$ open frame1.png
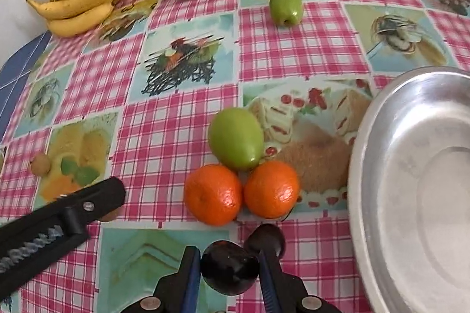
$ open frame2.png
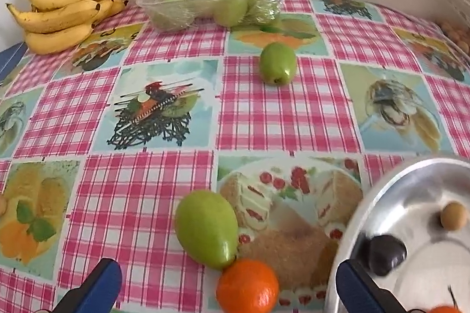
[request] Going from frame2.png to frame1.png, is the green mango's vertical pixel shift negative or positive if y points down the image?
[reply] negative
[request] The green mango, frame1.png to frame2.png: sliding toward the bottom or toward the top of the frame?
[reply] toward the bottom
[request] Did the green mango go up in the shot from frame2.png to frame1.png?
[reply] yes
